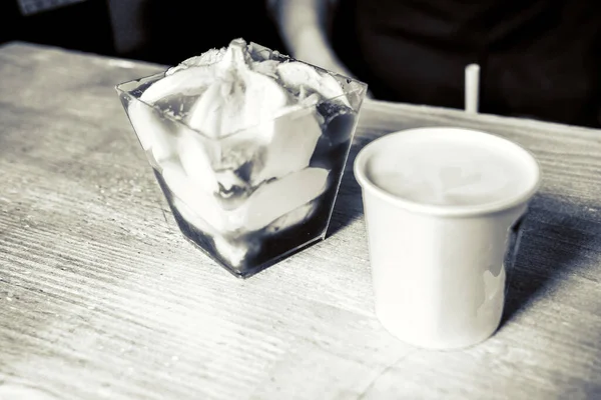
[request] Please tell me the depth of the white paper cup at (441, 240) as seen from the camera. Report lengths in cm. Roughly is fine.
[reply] 37 cm
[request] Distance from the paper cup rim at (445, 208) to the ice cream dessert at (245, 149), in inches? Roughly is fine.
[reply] 4 in
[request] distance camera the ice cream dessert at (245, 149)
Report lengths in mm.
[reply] 405 mm
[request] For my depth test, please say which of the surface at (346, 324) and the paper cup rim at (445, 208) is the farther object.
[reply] the surface at (346, 324)
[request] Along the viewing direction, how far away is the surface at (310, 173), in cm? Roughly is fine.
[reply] 44 cm
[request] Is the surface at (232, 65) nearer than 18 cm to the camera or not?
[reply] no
